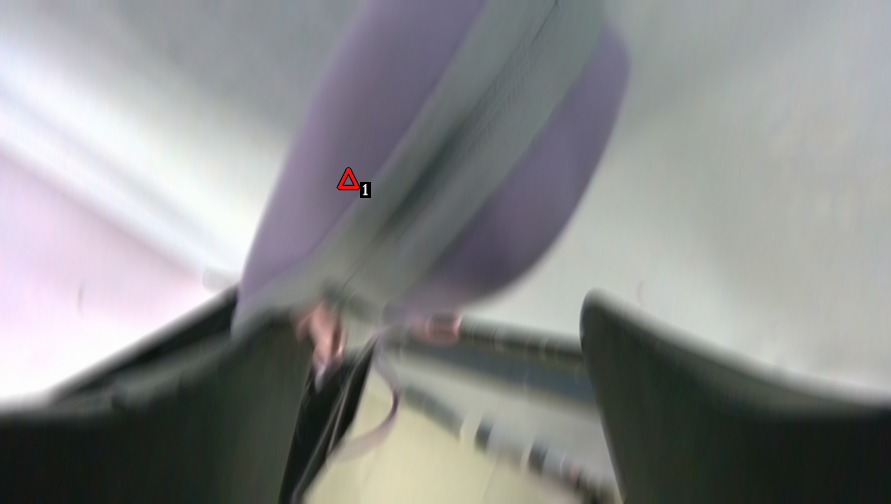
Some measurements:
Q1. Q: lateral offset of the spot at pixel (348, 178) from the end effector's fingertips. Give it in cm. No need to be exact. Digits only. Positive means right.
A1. -2

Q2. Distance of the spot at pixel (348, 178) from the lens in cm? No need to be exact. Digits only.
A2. 11

